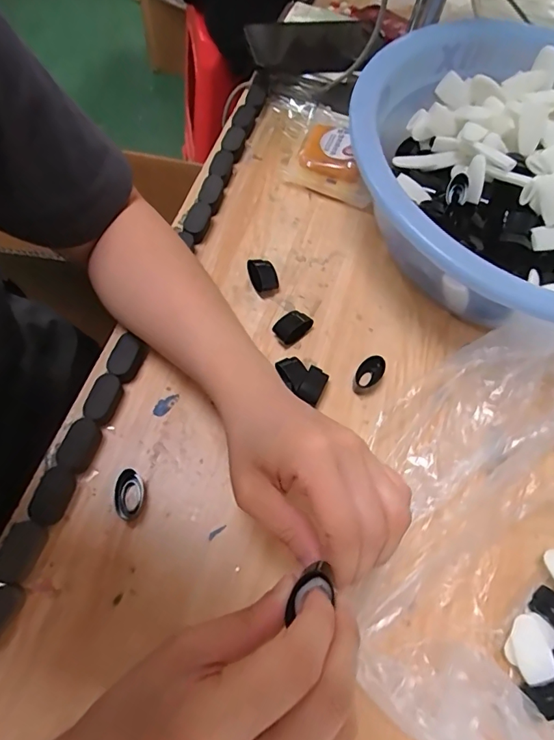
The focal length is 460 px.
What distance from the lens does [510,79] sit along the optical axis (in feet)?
1.516

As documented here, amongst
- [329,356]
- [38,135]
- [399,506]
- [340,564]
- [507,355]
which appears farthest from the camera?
[329,356]

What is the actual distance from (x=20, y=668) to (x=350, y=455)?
245 mm

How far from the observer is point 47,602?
303mm

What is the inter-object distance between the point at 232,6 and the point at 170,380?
2.693 ft

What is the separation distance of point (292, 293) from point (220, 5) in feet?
2.465

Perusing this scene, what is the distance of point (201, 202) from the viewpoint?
43.8cm

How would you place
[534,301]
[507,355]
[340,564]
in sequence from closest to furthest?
[340,564] < [534,301] < [507,355]

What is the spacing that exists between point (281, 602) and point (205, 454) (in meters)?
0.162

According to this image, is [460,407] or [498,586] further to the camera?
[460,407]

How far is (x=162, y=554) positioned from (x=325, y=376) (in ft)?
0.590

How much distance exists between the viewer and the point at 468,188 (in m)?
0.454

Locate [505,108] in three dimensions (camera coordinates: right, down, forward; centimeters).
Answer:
(23.1, -26.4, 45.7)

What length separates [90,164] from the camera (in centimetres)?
31.4

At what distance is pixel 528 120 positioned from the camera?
45.8cm

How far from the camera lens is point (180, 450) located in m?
0.352

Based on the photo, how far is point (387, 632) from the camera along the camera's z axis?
312mm

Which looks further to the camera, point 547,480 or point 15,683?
point 547,480

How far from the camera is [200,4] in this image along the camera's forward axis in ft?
2.879

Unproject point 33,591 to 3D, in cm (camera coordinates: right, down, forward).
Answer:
(-15.8, 14.4, 30.5)

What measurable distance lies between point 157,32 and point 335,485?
1715mm

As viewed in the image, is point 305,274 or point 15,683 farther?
point 305,274

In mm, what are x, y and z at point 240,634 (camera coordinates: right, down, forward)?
(-15, 112, 196)
